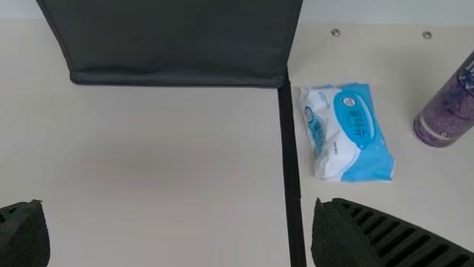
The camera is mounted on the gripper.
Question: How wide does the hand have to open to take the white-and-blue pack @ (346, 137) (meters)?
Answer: 0.081 meters.

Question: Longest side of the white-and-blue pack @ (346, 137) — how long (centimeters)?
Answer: 12.0 centimeters.

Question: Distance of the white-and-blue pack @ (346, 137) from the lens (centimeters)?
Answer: 44.2 centimeters.

